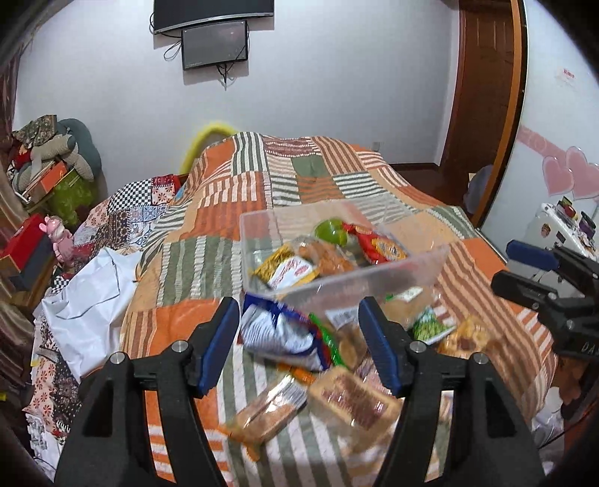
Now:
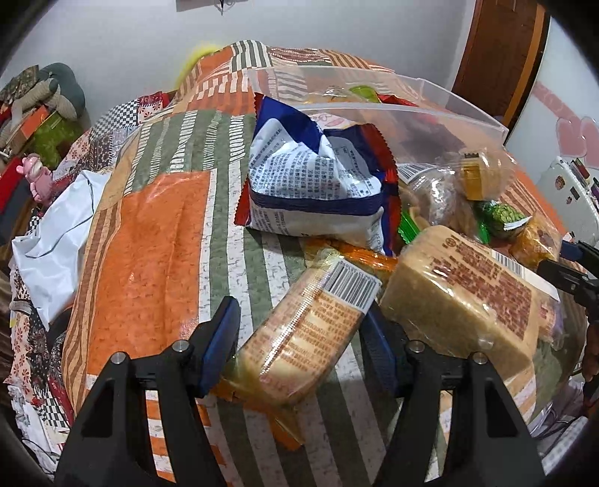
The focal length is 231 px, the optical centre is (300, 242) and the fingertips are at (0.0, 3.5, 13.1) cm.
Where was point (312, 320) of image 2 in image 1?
[270, 407]
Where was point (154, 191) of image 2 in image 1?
[181, 311]
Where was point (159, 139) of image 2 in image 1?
[178, 263]
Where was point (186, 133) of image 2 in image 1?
[199, 262]
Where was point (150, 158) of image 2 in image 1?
[174, 281]
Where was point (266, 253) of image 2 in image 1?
[255, 364]
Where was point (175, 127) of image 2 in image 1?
[190, 252]
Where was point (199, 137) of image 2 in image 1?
[209, 270]
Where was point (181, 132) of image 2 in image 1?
[195, 260]
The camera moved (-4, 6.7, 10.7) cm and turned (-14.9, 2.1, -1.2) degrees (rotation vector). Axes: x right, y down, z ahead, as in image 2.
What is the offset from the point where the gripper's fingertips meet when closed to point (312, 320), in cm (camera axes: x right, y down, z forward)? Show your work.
In image 1: (270, 407)
Lens distortion: too large to triangulate
Estimated depth ≈ 8.8 cm
Right of the camera = (x − centre x) × depth ÷ focal length = (312 − 300) × 8.8 ÷ 231 = 0.5 cm
Down from the camera = (y − centre y) × depth ÷ focal length = (320 − 242) × 8.8 ÷ 231 = 3.0 cm
Offset = (right, down, depth) − fingertips = (0.5, 3.0, 8.8) − (0.0, 3.5, 13.1) = (0.5, -0.5, -4.3) cm
Would closing now pinch that exact spot? maybe
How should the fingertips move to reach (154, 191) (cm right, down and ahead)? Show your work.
In image 1: (181, 311)
Lens distortion: too large to triangulate
Estimated depth ≈ 18.4 cm
Right of the camera ≈ -13.9 cm
Down from the camera ≈ -4.8 cm
Offset = (right, down, depth) − fingertips = (-13.9, -4.8, 18.4) − (0.0, 3.5, 13.1) = (-13.9, -8.3, 5.3) cm
Would closing now pinch that exact spot? no
